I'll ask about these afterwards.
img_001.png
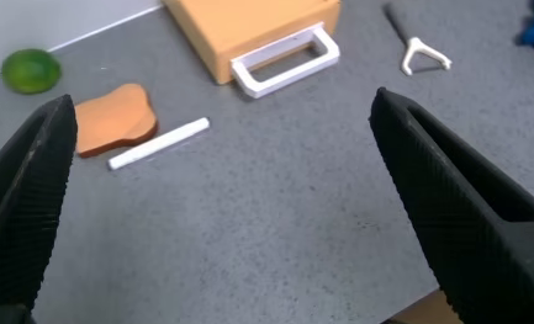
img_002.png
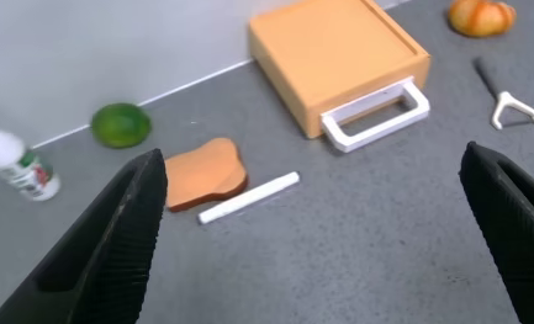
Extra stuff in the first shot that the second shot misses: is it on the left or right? right
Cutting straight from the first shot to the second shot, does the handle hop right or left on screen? right
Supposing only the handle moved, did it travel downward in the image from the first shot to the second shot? yes
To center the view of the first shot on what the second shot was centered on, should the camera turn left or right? left
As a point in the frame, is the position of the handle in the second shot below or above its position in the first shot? below
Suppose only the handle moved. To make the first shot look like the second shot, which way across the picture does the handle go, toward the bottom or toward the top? toward the bottom
